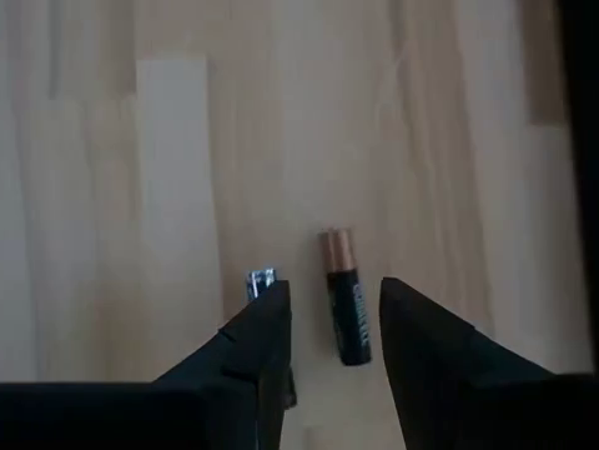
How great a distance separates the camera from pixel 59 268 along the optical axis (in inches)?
4.68

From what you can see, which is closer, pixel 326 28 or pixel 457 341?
pixel 457 341

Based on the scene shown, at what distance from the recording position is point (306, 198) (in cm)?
13.2

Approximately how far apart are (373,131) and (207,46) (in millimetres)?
61

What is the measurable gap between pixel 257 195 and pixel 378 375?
0.230ft

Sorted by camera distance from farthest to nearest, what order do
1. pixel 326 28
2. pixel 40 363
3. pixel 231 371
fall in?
pixel 326 28 → pixel 40 363 → pixel 231 371

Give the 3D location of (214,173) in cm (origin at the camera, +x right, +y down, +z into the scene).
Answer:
(-2.7, -1.6, 12.8)

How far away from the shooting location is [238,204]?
129 mm

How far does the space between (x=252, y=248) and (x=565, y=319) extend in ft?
0.369

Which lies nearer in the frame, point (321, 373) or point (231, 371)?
point (231, 371)

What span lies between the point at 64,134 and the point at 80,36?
1.24 inches

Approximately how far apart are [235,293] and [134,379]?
0.040m

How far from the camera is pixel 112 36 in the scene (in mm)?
126

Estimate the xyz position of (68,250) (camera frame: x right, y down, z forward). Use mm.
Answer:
(-70, 8, 120)

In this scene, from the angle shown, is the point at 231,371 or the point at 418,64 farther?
the point at 418,64

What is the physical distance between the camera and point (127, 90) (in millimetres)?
126

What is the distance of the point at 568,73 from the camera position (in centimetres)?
15.0

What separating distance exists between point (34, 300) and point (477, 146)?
151mm

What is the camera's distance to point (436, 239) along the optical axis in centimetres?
13.9

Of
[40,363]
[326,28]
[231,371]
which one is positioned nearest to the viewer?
[231,371]

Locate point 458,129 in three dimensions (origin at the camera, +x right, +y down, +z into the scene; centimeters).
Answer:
(5.5, -3.3, 14.3)

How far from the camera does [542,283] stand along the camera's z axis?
5.66 inches

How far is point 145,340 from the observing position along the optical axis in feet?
0.399
